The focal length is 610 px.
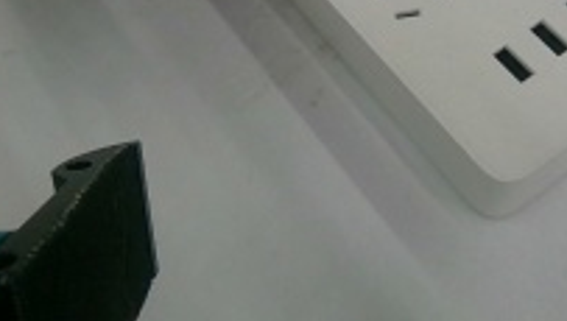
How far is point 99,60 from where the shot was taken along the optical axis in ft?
0.799

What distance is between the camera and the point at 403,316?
179 millimetres

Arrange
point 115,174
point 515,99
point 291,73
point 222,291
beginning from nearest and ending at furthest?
point 115,174 → point 515,99 → point 222,291 → point 291,73

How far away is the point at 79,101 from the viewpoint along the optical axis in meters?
0.237

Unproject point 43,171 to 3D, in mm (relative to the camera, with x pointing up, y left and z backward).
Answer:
(-4, 86, -227)

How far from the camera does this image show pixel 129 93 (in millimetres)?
234

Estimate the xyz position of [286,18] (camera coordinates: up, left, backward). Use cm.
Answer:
(5.3, -0.2, -23.4)

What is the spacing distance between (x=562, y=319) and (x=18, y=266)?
15.1 cm

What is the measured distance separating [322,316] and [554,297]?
0.070 meters

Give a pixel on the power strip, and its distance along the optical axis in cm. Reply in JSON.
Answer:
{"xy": [523, 29], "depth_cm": 17.7}

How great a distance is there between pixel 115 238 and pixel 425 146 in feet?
0.389

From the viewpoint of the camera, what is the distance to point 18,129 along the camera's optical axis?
23.7 cm

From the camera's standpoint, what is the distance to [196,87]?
9.01 inches

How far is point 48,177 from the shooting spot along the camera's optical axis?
22.5cm

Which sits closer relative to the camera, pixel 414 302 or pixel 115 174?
pixel 115 174

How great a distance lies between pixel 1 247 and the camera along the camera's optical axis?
3.10 inches

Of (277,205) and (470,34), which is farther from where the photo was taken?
(277,205)

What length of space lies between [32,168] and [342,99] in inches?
4.54
